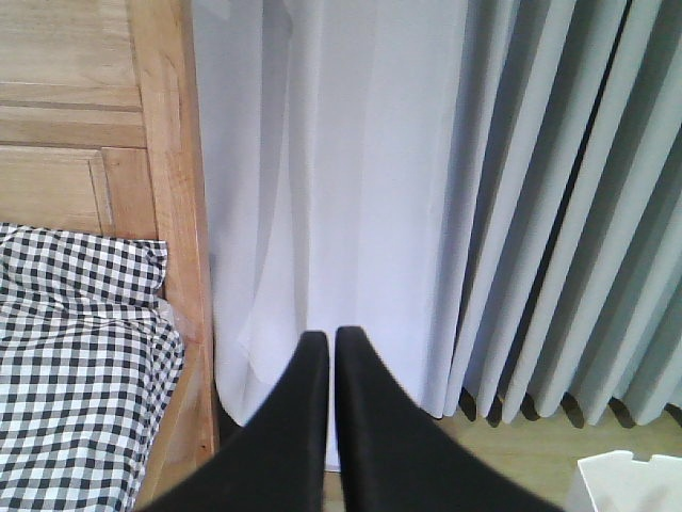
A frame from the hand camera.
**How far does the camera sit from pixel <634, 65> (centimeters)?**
Its depth is about 87.1 cm.

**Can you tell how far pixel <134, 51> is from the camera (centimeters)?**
Its depth is about 68.0 cm.

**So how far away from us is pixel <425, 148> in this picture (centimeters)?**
I'd say 84.6 cm.

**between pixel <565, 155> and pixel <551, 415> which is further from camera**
That would be pixel <551, 415>.

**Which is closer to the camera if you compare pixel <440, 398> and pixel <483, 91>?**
Pixel <483, 91>, I think.

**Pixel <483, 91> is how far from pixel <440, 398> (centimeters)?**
Straight line: 70.2 cm.

